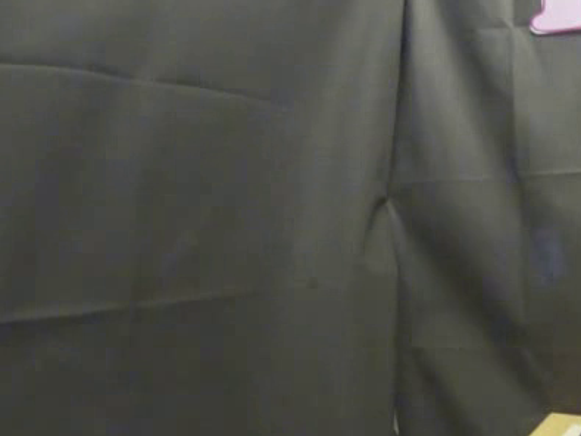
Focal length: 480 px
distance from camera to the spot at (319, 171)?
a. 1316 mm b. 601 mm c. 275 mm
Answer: c.
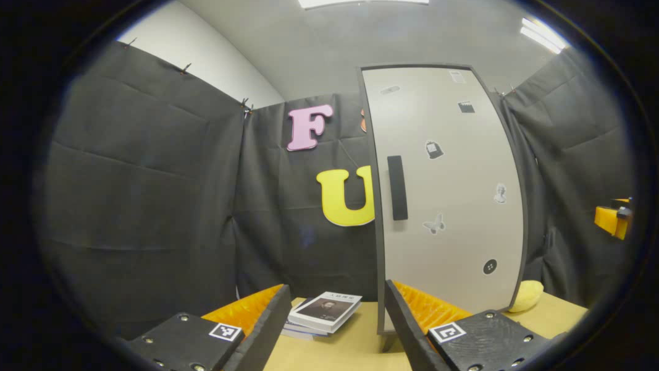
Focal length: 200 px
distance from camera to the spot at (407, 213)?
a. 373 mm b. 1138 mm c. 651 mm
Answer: a.
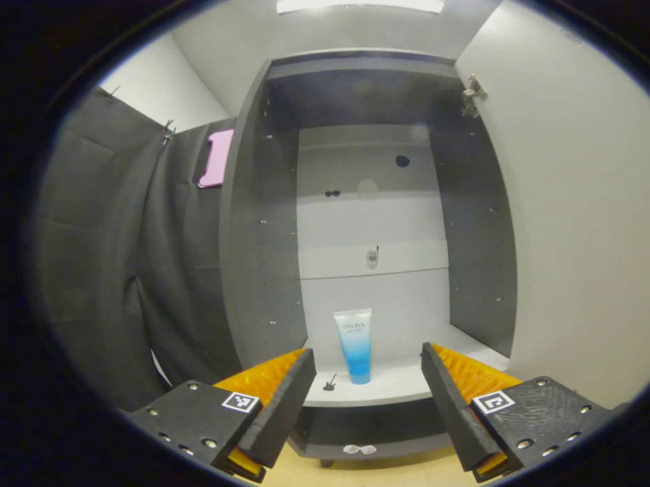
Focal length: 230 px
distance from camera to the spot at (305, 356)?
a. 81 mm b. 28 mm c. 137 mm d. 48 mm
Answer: c.
